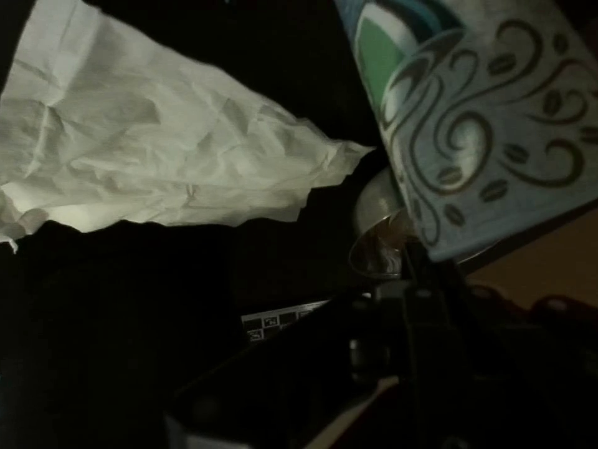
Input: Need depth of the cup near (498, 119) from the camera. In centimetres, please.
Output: Approx. 11.9 cm
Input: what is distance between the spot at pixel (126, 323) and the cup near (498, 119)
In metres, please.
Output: Approx. 0.297 m
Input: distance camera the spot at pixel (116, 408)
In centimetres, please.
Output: Approx. 29.3 cm
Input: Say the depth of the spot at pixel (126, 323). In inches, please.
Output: Approx. 13.3 in
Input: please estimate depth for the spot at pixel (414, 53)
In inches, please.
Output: Approx. 5.2 in
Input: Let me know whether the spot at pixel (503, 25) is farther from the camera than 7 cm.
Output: Yes
